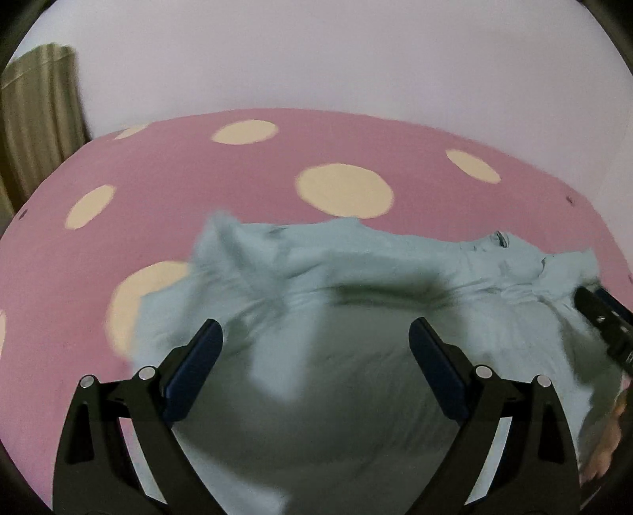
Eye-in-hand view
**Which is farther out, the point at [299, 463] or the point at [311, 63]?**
point at [311, 63]

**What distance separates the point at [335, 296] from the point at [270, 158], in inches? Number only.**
9.0

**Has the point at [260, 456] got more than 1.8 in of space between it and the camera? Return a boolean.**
True

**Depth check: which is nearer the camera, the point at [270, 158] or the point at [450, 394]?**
point at [450, 394]

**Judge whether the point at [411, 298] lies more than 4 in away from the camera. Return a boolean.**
True

